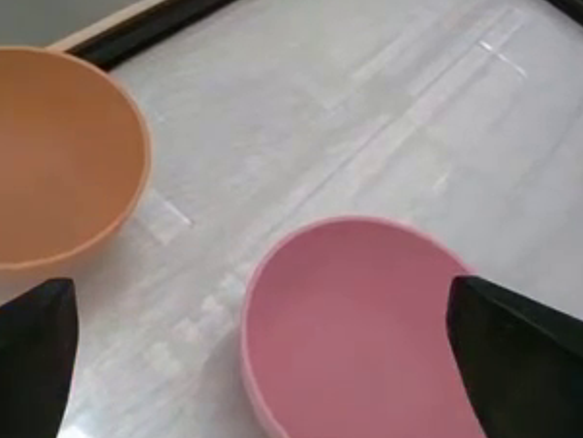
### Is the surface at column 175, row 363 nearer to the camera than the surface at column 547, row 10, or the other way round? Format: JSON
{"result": "surface at column 175, row 363"}

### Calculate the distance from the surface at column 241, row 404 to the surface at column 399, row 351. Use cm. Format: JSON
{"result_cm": 9.9}

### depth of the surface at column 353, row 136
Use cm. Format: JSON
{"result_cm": 50.0}

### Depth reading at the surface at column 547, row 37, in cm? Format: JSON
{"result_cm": 64.6}

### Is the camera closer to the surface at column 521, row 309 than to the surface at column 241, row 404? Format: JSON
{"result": true}

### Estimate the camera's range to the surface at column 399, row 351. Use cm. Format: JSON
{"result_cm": 38.4}

